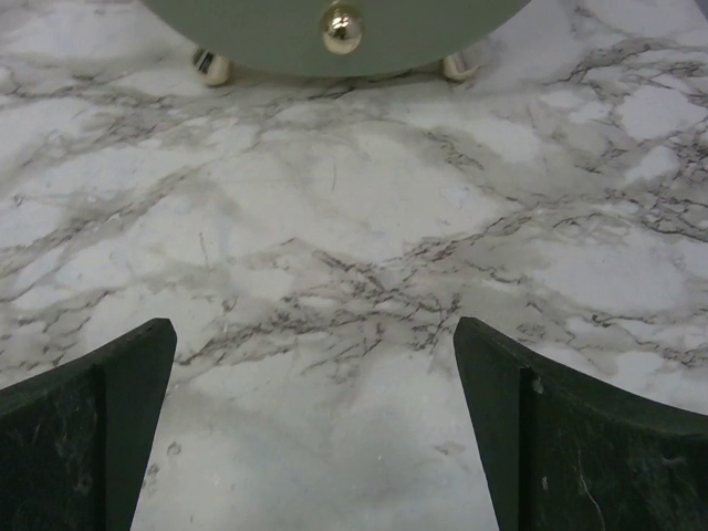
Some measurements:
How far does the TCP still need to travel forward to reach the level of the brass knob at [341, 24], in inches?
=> Around 6.4 inches.
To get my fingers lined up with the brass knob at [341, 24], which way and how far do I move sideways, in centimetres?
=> Right 1.3 centimetres.
